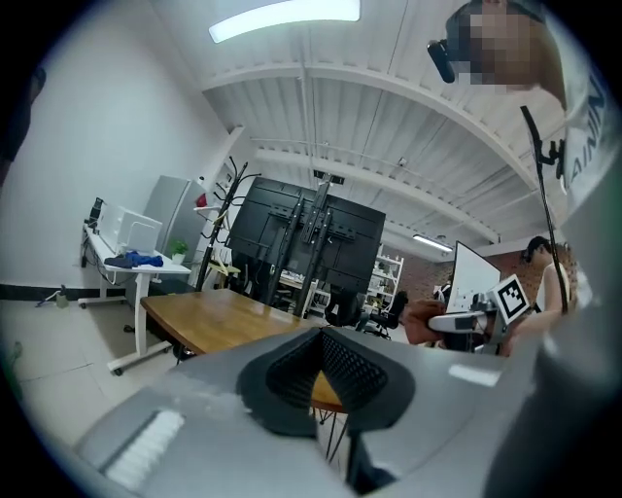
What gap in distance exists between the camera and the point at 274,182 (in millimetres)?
1209

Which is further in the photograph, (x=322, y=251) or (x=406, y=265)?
(x=406, y=265)

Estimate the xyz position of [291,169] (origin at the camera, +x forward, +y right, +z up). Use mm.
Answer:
(2797, -486, 1734)

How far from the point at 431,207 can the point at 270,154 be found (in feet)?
10.095

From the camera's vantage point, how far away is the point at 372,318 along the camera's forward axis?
2.816 meters

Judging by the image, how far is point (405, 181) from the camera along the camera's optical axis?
2126 mm

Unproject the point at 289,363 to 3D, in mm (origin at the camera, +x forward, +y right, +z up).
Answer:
(71, -14, -62)

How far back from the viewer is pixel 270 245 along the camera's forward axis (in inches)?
42.71

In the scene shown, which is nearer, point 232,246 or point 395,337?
point 232,246

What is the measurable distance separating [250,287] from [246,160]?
7.514 feet

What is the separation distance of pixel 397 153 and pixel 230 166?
8.389ft

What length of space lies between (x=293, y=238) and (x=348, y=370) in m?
1.029

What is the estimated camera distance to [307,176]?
2.875 meters

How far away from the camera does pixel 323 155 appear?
2.236m

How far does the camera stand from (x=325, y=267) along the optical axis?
3.443ft

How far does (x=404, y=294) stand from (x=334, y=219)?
105.08 inches

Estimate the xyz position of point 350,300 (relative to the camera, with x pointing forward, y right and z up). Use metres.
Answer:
(2.198, 0.560, -0.737)

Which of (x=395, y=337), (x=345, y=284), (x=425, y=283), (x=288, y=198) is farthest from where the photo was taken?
(x=425, y=283)

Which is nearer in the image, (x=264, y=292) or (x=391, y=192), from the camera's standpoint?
(x=264, y=292)

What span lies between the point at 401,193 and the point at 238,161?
111.73 inches

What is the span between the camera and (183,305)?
473 mm

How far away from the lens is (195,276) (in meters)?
1.828

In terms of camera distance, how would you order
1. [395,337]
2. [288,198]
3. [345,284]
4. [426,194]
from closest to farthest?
[345,284], [288,198], [426,194], [395,337]
